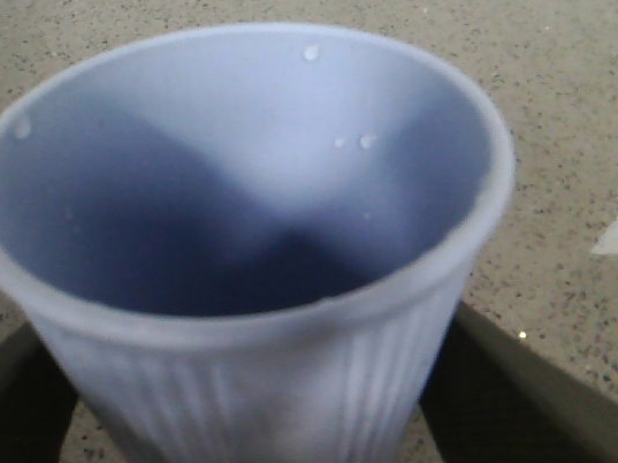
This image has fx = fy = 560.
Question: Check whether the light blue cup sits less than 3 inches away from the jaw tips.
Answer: Yes

